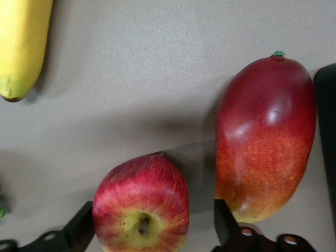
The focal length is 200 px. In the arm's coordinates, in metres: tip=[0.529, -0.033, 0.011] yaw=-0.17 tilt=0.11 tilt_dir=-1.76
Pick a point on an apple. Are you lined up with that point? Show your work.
Apple: pixel (141, 207)
Spot straight below the gripper: (156, 205)
Error right in the image ≈ -0.006 m
Error up in the image ≈ 0.024 m
Image right, in the arm's axes = (cos(yaw), sin(yaw)) = (cos(-0.17), sin(-0.17)) = (0.986, -0.169)
Image up, in the arm's axes = (-sin(yaw), cos(yaw)) = (0.169, 0.986)
Move = error right × image right + error up × image up = -0.006 × (0.986, -0.169) + 0.024 × (0.169, 0.986) = (-0.002, 0.025) m
Goal = tip + move = (0.529, -0.033) + (-0.002, 0.025) = (0.527, -0.008) m
Distance to move = √((-0.002)² + 0.025²) = 0.025 m
Lined up (within 0.02 m)? 0.025 ≥ 0.02, so no
